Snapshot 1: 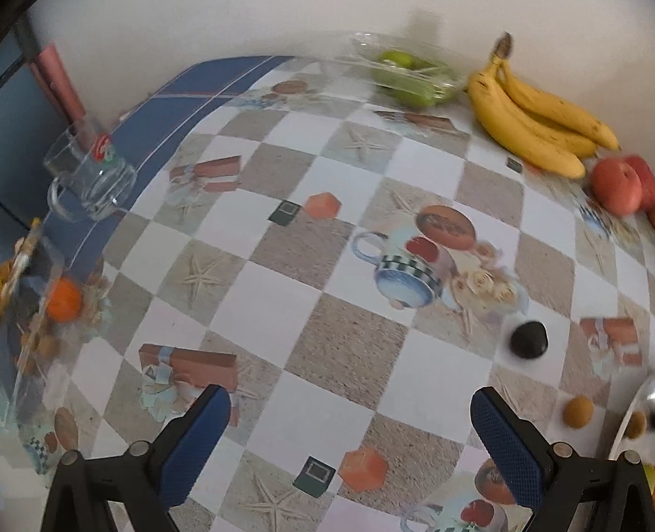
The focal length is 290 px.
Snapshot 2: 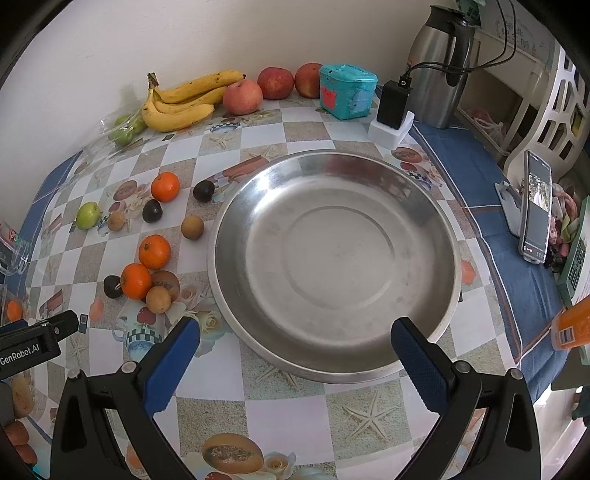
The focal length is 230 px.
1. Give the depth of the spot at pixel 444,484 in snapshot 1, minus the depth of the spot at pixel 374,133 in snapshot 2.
-15.7 centimeters
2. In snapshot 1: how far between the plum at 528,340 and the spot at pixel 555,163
21.7 centimeters
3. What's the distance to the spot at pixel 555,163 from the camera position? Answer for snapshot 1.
23.4 centimeters
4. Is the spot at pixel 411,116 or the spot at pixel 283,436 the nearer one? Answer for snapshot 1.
the spot at pixel 283,436
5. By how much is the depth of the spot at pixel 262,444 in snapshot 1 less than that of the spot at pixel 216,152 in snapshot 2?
13.7 centimeters
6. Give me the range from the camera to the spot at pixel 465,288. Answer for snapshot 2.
19.3 centimeters
